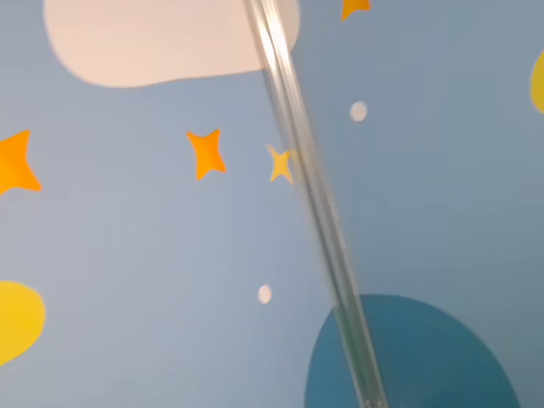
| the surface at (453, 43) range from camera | 688 mm |
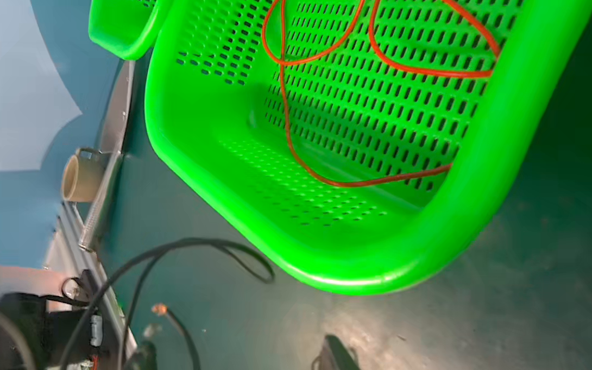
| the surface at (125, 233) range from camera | 484 mm |
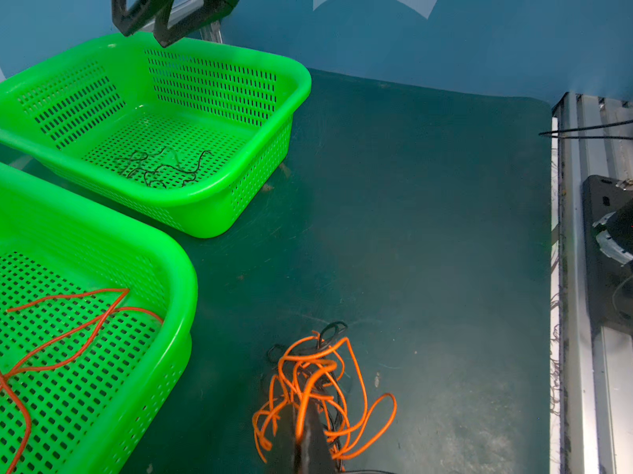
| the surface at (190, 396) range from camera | 206 mm |
